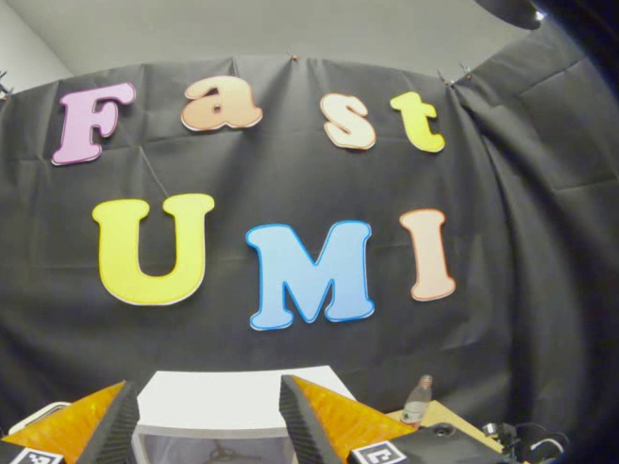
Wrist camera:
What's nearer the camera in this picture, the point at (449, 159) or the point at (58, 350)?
The point at (58, 350).
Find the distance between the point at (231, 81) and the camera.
36 in.
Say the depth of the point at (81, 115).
30 in.
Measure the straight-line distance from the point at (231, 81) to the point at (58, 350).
45 in.
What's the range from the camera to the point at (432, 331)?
35 in.
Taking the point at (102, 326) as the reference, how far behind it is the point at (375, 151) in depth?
14 in.
